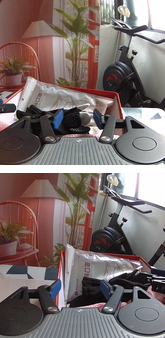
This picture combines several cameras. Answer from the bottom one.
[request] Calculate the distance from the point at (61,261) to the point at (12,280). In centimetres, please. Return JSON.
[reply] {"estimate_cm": 24.5}
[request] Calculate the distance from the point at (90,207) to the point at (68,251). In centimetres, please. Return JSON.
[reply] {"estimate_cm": 62.5}
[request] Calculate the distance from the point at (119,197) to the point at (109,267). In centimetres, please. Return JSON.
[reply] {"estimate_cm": 95.7}
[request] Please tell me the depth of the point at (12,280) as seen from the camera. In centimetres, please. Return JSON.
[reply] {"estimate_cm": 29.4}
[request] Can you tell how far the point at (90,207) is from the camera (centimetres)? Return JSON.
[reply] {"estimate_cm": 72.9}
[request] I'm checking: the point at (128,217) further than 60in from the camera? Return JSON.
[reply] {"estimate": false}
